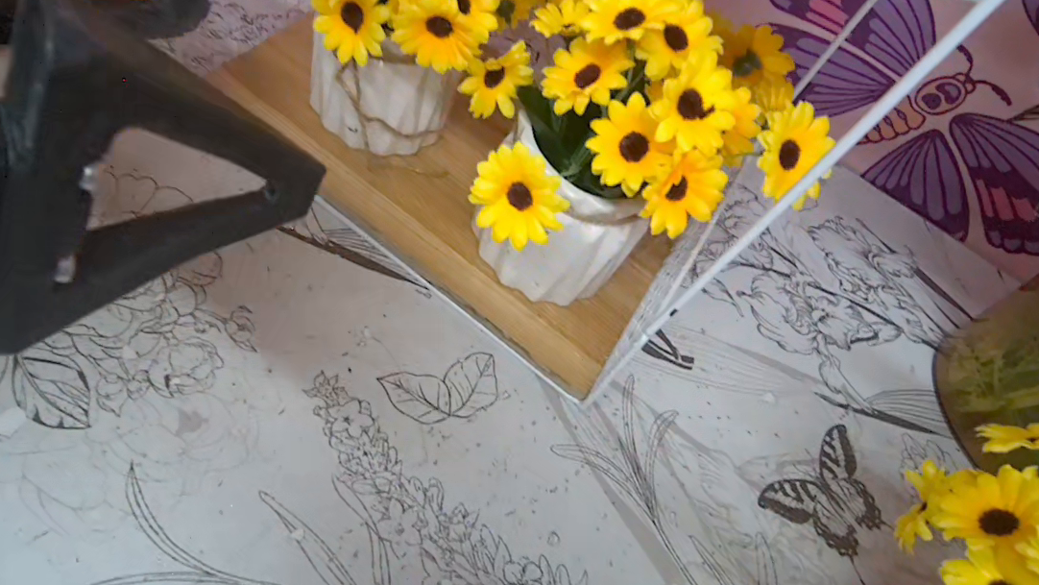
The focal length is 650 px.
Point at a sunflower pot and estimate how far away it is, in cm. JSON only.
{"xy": [382, 105], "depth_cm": 36.5}
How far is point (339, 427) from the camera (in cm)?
31.4
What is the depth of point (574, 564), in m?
0.309
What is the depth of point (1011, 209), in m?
0.547
